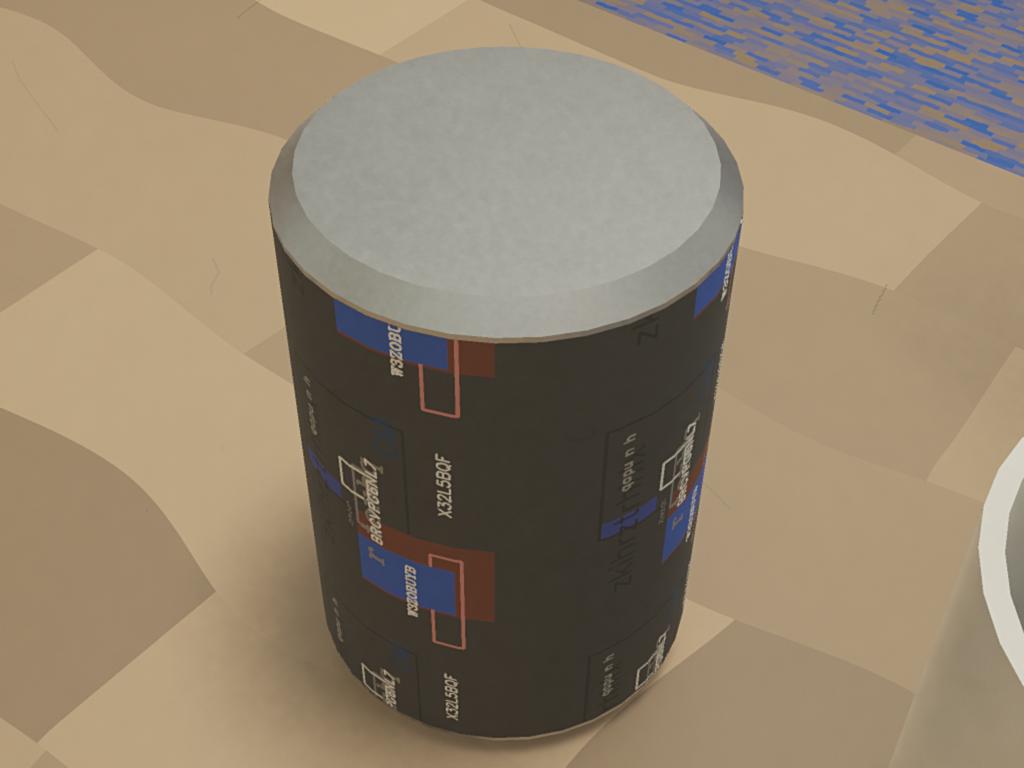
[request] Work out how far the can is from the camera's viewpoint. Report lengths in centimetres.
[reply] 20.0
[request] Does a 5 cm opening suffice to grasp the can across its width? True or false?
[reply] False
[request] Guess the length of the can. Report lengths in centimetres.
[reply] 12.5
